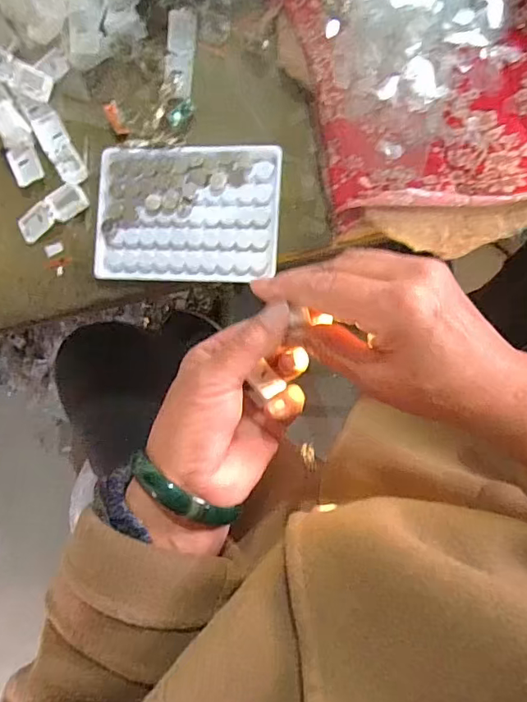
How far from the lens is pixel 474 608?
175mm

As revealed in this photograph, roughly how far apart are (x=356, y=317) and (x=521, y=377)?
0.090 metres

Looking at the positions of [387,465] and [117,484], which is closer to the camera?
[117,484]

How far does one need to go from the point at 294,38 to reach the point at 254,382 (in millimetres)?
231

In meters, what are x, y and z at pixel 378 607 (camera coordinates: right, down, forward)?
(0.045, 0.100, 0.194)

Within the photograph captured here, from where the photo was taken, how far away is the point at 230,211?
0.346 metres

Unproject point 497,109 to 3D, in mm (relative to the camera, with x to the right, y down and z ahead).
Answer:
(145, -150, 311)

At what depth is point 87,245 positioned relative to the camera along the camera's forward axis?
362 mm

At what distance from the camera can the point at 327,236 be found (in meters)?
0.337

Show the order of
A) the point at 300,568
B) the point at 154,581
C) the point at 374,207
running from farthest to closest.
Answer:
the point at 374,207 → the point at 154,581 → the point at 300,568

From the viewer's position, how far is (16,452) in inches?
47.00

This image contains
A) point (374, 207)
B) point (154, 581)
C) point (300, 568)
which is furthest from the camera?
point (374, 207)

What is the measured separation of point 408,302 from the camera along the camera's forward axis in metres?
0.231

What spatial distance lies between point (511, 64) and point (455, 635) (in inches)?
12.58

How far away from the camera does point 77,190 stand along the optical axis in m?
0.356

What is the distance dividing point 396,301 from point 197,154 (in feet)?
0.623

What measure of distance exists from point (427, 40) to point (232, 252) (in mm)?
181

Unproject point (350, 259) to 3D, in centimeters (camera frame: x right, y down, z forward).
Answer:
(4.7, -5.0, 27.4)

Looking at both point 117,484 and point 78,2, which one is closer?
point 117,484

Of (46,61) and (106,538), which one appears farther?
(46,61)

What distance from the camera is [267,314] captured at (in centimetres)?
26.7

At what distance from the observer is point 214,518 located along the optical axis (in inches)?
10.25

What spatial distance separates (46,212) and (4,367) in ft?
1.632
